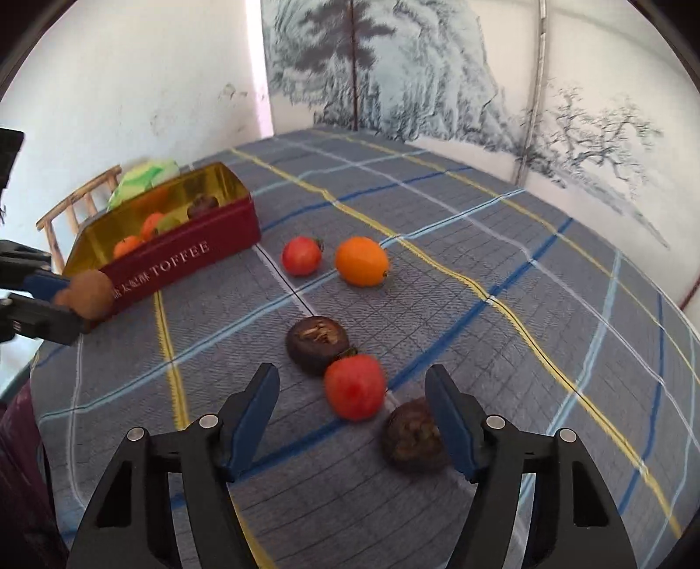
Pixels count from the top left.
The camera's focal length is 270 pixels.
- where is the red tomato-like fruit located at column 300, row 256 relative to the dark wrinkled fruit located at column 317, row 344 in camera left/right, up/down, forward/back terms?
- 1.9 cm left, 5.8 cm up and 4.9 cm forward.
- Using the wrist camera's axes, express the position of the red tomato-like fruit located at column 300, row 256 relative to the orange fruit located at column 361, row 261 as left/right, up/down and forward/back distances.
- 4.6 cm left, 0.5 cm up and 1.1 cm forward.
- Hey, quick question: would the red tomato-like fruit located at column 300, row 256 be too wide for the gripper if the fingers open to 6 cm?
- Nope.
